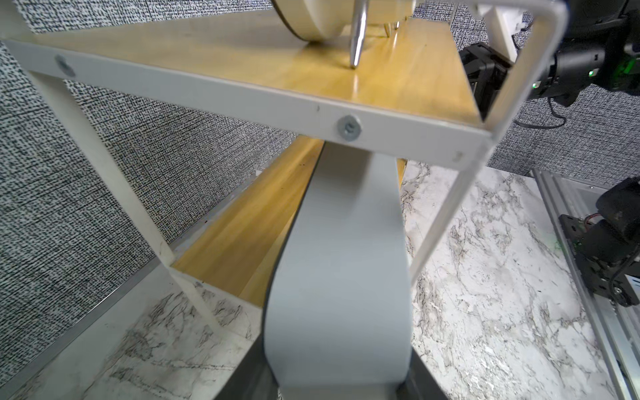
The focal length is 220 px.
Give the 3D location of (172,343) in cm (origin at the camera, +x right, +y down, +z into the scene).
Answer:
(-21.4, 18.0, 30.7)

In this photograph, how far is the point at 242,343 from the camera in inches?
12.25

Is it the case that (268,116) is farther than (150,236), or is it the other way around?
(150,236)

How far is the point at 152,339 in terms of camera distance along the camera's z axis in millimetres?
309

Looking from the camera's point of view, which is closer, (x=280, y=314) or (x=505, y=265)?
(x=280, y=314)

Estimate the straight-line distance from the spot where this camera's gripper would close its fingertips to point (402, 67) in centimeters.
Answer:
11.0

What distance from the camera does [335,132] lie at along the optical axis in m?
0.071

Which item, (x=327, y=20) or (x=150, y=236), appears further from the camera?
(x=150, y=236)

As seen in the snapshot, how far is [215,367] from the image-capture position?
29.1cm

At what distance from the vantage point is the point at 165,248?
20.8 cm

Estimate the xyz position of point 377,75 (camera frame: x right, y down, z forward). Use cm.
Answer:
(1.9, -4.6, 8.5)

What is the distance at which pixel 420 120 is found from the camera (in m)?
0.061

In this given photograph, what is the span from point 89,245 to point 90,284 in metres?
0.058

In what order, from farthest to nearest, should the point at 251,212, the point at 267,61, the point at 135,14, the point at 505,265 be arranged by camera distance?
the point at 505,265
the point at 135,14
the point at 251,212
the point at 267,61

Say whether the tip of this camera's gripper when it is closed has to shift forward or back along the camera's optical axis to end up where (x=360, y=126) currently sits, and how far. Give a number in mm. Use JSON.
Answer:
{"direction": "back", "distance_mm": 28}

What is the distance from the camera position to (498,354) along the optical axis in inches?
12.74

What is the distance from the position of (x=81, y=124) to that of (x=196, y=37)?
87 mm

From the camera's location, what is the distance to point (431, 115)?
6.2cm

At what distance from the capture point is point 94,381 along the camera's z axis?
27.5cm

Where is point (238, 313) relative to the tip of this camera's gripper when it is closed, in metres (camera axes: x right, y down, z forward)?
(-0.135, 0.106, 0.243)

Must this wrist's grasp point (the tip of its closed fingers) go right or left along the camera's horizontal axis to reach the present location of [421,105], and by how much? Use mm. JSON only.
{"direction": "right", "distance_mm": 28}

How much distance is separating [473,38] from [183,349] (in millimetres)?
858

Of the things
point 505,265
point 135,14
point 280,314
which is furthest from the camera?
point 505,265

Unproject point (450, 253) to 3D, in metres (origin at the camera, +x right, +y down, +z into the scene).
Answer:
(0.243, 0.093, 0.444)

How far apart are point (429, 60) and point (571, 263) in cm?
57.8

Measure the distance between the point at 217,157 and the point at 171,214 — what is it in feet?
0.497

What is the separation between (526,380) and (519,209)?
14.94 inches
